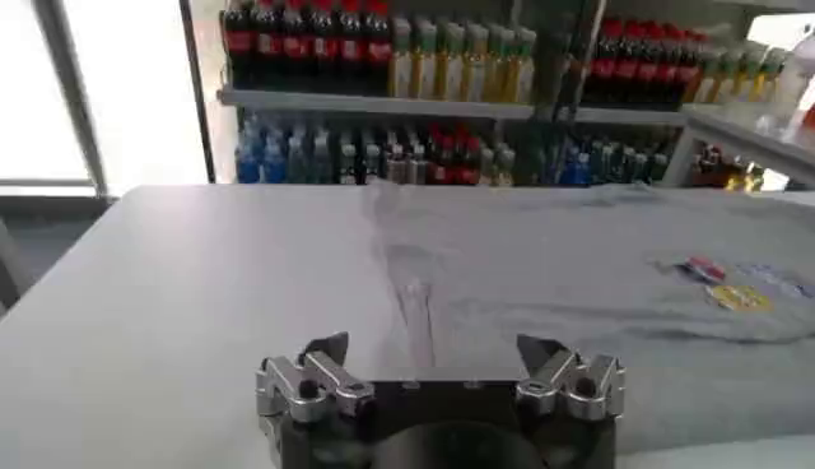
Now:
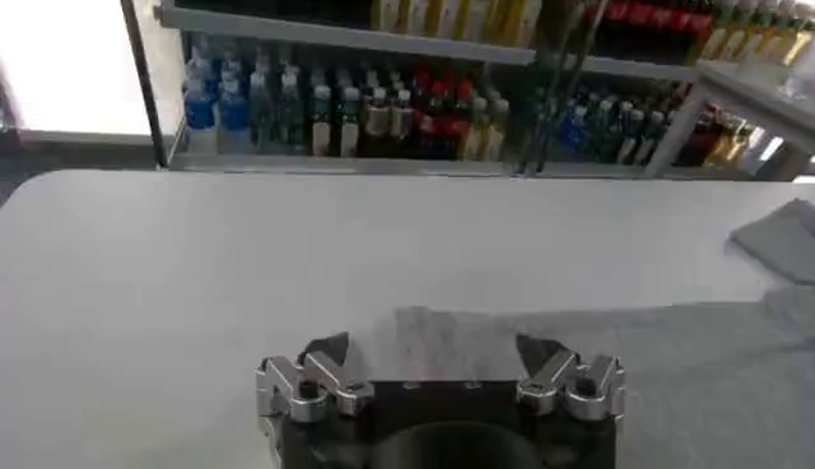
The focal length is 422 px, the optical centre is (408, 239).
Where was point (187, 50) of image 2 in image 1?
[241, 123]
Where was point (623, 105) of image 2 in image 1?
[625, 150]
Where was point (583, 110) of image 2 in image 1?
[586, 156]
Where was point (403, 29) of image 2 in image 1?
[415, 95]
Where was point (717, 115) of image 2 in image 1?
[722, 156]
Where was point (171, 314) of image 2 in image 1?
[211, 255]
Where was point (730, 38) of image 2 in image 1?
[720, 86]
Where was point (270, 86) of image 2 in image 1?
[305, 147]
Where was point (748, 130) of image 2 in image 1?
[760, 170]
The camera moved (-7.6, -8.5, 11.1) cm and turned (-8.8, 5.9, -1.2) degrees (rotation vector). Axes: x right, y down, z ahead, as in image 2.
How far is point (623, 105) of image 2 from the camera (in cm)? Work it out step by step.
In image 1: (625, 150)
Lens distortion: small
Corrected for the turn = (625, 150) rotated by (8.8, -5.9, 1.2) degrees = (583, 90)
Disparity in x = 583 - 623 = -40 px
Pixels from centre = 583 - 408 = 175 px
Depth = (focal length · move right - pixels from centre · move ahead) / disparity = (422 · (-7.6) - 175 · 11.1) / (-40) = (-3207.2 - 1942.5) / (-40) = -5149.7 / (-40) = 128.7 cm
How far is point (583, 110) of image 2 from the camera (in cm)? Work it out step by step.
In image 1: (586, 156)
Lens distortion: small
Corrected for the turn = (586, 156) rotated by (8.8, -5.9, 1.2) degrees = (545, 94)
Disparity in x = 545 - 583 = -38 px
Pixels from centre = 545 - 408 = 137 px
Depth = (focal length · move right - pixels from centre · move ahead) / disparity = (422 · (-7.6) - 137 · 11.1) / (-38) = (-3207.2 - 1520.7) / (-38) = -4727.9 / (-38) = 124.4 cm
